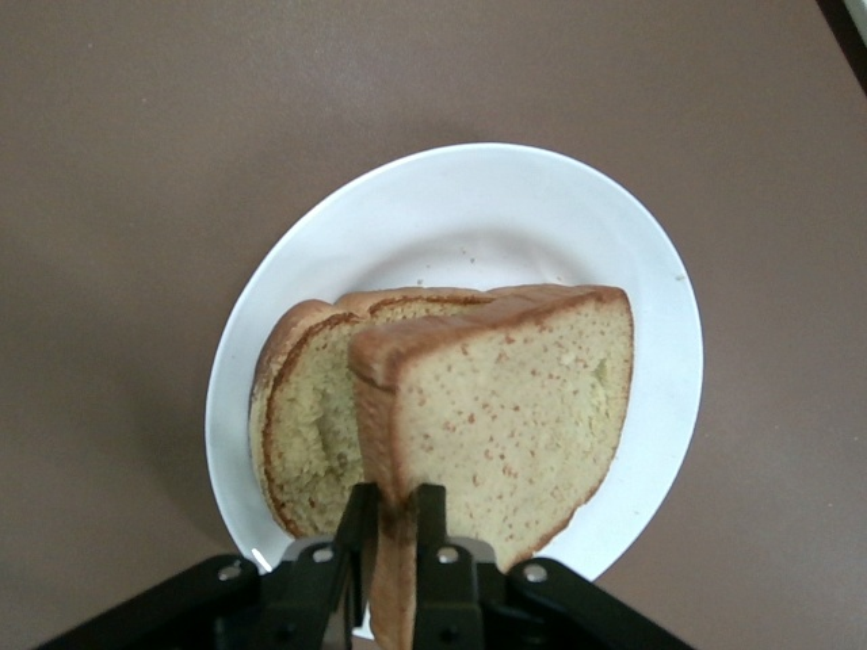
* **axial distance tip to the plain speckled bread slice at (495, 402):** 17 mm
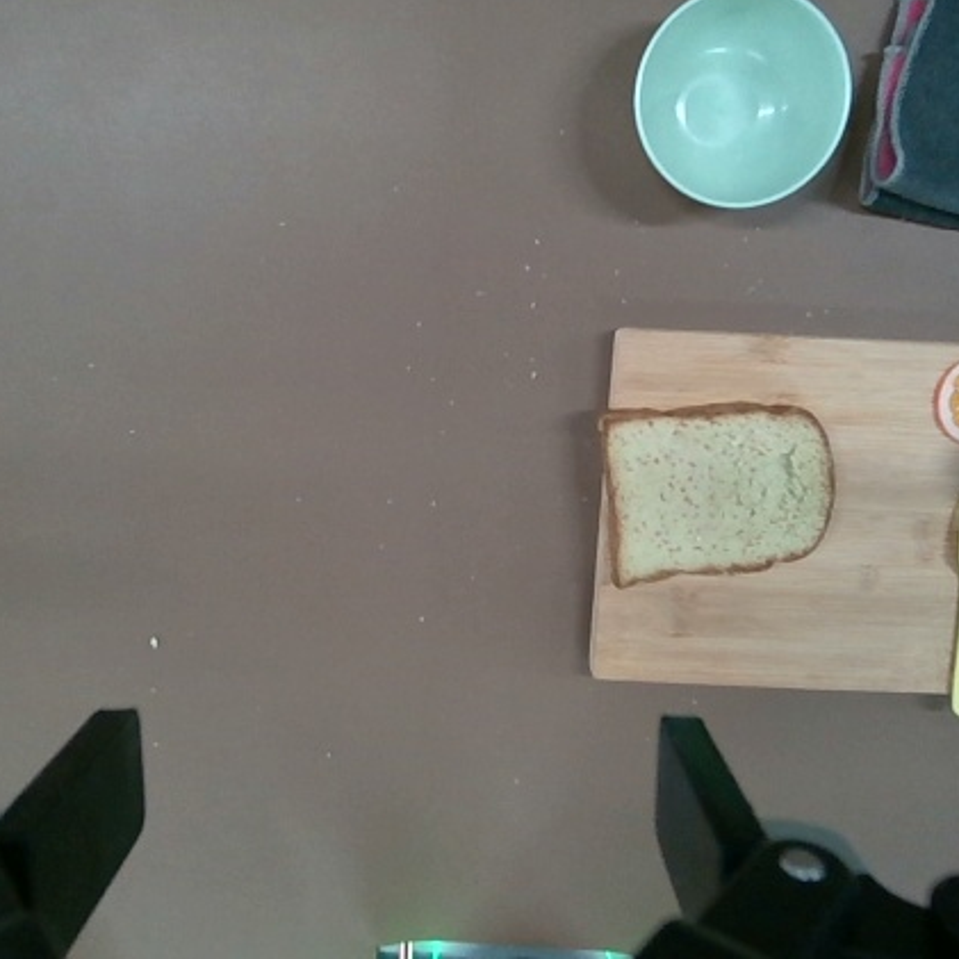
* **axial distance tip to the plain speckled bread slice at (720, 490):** 386 mm
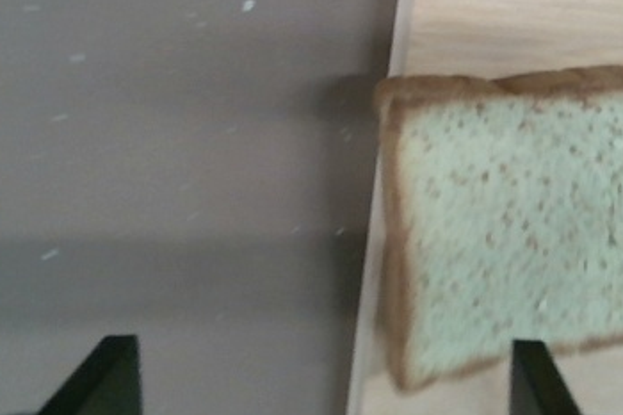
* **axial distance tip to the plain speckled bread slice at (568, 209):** 78 mm
